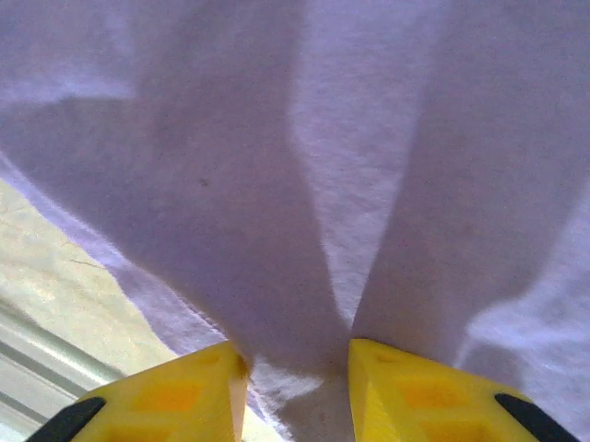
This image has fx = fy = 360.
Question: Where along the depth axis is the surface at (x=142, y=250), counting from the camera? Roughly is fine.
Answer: I'd estimate 0.10 meters.

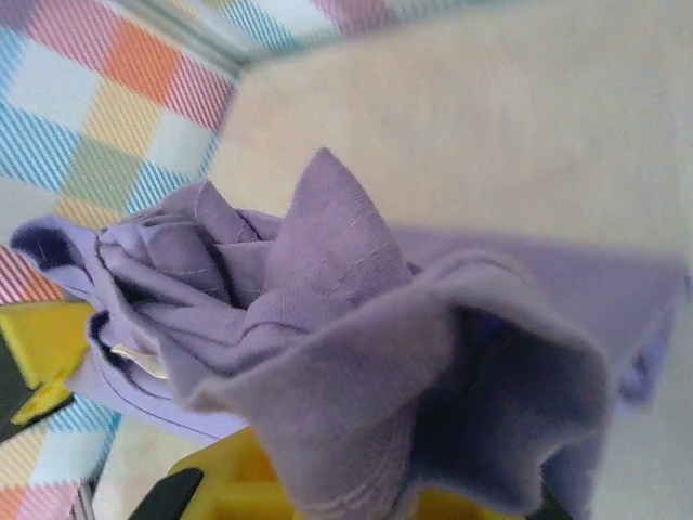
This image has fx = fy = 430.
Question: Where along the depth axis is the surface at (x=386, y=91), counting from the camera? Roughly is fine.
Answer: I'd estimate 0.40 meters.

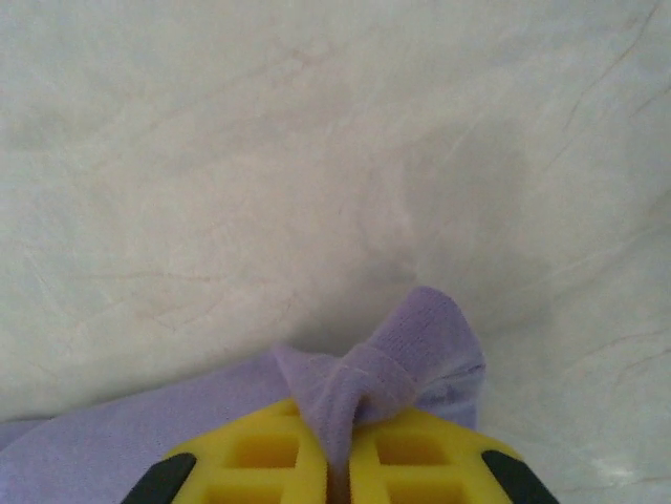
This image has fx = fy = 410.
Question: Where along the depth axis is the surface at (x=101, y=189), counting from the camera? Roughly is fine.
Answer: I'd estimate 0.13 meters.

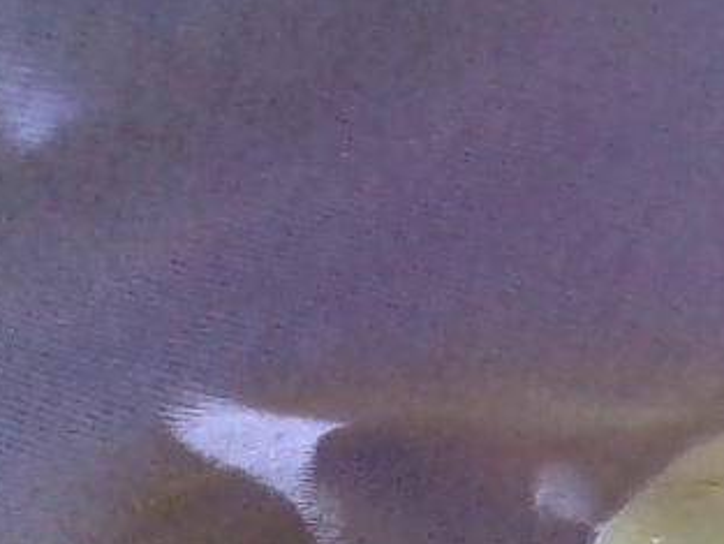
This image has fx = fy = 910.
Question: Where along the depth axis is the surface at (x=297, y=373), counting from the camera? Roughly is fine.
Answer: I'd estimate 0.08 meters.

